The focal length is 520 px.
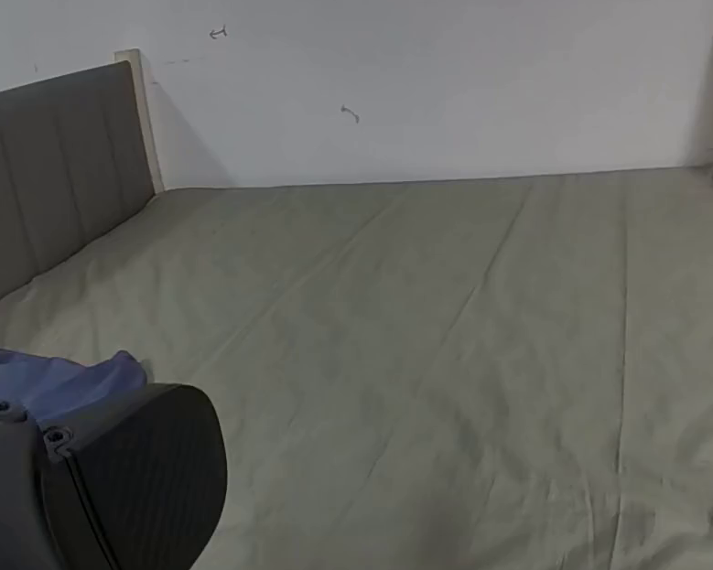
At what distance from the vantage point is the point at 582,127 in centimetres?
105.3

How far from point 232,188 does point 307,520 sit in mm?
1023

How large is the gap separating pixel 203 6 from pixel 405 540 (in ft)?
4.022

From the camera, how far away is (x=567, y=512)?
0.403m

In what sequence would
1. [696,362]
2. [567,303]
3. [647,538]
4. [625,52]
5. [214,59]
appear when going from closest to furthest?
[647,538] → [696,362] → [567,303] → [625,52] → [214,59]

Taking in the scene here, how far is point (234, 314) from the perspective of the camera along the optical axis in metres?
0.784

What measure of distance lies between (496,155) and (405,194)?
9.31 inches

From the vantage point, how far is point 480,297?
72.2 cm

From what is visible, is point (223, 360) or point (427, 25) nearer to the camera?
point (223, 360)

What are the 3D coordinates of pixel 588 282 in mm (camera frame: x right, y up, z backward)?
(324, -6, -696)

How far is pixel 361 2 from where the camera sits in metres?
1.051

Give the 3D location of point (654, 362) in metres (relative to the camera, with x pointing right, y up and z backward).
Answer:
(0.322, -0.105, -0.522)

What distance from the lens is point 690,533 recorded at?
13.47 inches

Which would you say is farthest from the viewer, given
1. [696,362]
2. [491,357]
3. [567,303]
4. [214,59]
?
[214,59]

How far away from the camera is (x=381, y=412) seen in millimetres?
564

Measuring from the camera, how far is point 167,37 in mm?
1234

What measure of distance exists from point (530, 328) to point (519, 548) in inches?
12.31

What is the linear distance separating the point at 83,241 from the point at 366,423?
882 millimetres

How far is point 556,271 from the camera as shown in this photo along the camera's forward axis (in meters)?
0.742

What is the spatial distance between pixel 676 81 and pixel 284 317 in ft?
3.147

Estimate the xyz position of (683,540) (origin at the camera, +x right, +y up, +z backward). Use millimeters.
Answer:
(233, -226, -340)

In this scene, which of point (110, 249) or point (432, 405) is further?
point (110, 249)
